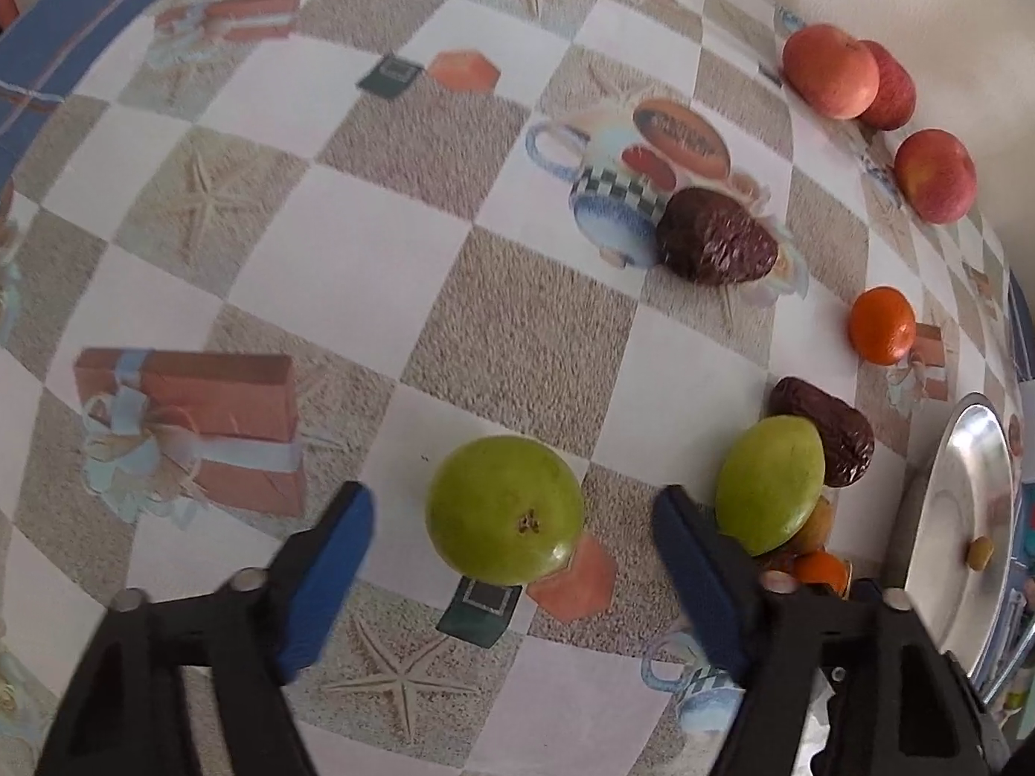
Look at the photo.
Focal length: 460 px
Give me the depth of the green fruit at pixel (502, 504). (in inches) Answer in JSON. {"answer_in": 3.6}
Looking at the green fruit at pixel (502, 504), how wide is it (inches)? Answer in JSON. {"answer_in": 1.4}
